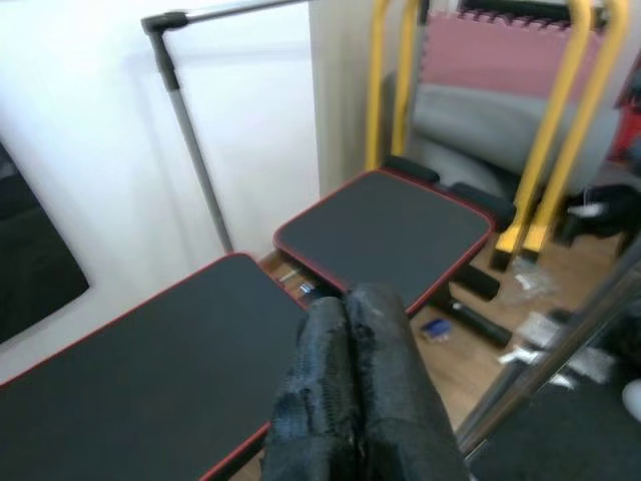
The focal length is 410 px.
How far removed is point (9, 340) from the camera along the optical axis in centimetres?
73.9

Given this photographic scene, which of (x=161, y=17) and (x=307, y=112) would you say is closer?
(x=161, y=17)

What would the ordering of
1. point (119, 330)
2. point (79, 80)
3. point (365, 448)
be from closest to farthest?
point (365, 448) → point (119, 330) → point (79, 80)

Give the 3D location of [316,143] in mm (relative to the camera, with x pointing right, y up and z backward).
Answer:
(-26, 275, -1167)

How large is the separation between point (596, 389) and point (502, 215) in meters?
0.526

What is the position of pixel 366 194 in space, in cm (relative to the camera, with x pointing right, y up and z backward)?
(7.6, 8.5, -77.2)

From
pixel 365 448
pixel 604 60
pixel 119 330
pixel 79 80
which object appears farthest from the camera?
pixel 604 60

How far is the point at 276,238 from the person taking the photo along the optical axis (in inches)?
26.94

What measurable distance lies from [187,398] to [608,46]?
1.107 meters

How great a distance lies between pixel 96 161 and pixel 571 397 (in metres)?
1.088

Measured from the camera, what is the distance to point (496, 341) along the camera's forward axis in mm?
978

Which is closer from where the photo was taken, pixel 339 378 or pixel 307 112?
pixel 339 378

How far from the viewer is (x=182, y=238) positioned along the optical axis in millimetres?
951

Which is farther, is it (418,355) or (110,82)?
(110,82)

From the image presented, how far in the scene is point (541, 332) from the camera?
994 mm

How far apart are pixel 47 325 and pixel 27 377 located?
32.3cm

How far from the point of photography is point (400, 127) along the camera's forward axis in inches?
50.26

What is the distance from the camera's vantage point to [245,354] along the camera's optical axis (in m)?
0.510

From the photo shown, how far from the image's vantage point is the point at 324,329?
8.1 cm

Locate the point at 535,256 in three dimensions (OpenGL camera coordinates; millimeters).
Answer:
(601, -48, -1159)

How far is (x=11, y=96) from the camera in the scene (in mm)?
600

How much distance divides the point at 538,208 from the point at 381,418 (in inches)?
52.26

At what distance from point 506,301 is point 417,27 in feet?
2.441
